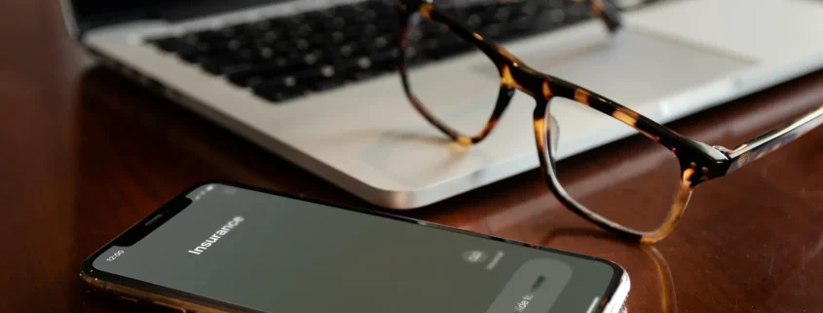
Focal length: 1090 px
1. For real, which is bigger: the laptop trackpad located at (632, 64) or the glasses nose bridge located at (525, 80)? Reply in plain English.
The laptop trackpad is larger.
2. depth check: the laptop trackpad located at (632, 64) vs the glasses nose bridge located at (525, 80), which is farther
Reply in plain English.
The laptop trackpad, I'd say.
